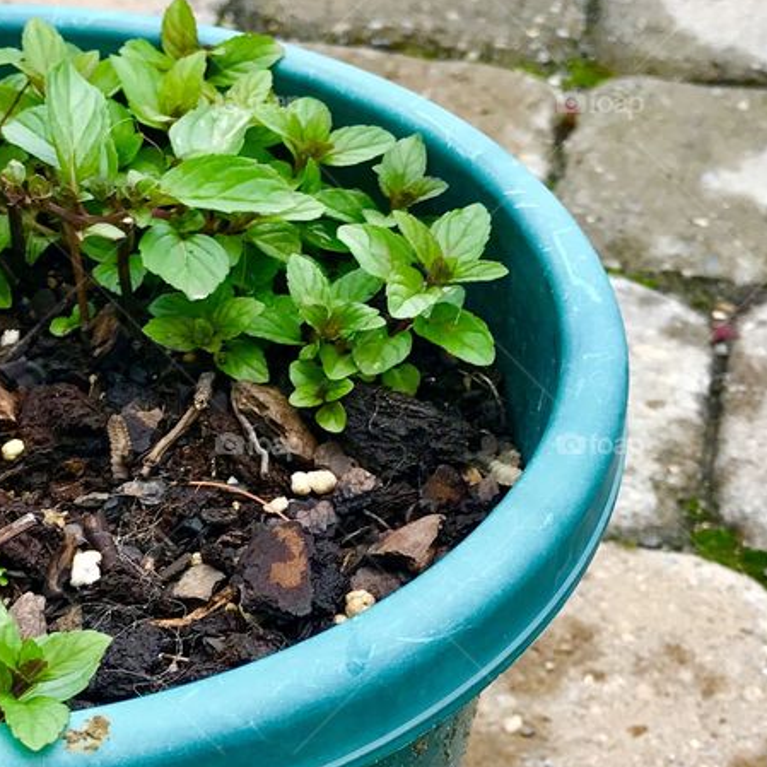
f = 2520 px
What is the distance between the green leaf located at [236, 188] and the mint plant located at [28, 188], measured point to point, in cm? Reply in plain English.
Around 6 centimeters, point to point.

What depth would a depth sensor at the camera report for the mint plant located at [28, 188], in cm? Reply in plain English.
Approximately 68 centimeters.

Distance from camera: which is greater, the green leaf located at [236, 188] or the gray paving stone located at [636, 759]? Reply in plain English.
That would be the gray paving stone.

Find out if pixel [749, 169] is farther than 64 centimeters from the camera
yep

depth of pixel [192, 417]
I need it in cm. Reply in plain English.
Estimated at 69 centimeters.

